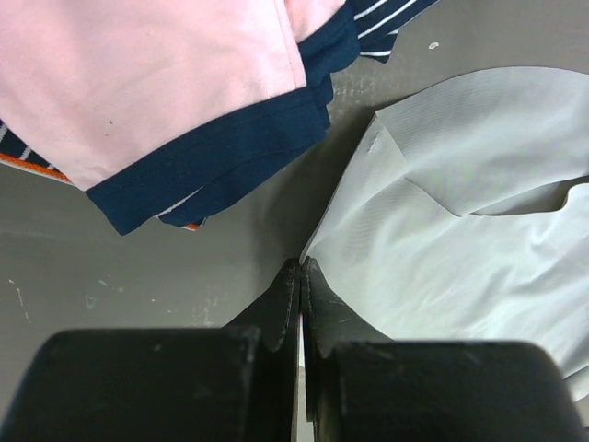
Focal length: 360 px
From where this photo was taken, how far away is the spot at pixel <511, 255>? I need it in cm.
roughly 19.7 cm
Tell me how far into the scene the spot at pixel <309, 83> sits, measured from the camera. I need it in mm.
roughly 103 mm
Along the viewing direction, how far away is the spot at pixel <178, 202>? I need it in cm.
roughly 10.4 cm
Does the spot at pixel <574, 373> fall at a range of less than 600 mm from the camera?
yes
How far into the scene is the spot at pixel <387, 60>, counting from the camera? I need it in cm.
roughly 12.6 cm
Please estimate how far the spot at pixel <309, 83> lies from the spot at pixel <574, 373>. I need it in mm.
roughly 305 mm
